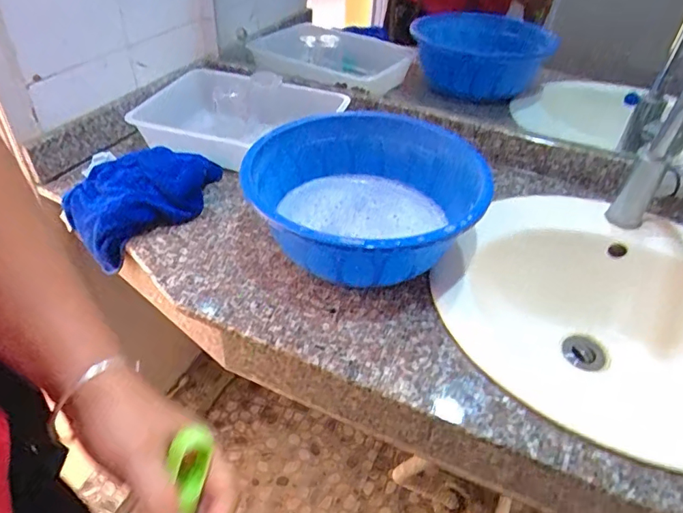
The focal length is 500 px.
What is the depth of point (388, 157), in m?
0.61
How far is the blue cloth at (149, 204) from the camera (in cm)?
72.9
